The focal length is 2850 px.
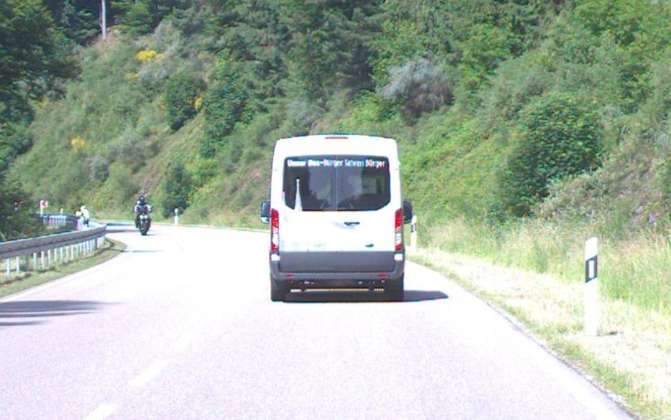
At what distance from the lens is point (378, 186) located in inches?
1618

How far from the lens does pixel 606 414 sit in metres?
20.0

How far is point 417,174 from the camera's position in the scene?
41123 mm

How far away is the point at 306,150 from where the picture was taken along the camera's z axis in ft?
135

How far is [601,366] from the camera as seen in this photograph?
26.0 metres

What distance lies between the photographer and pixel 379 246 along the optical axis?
135 ft

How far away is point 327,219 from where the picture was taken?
4105 centimetres

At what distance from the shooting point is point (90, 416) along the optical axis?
19.8 m
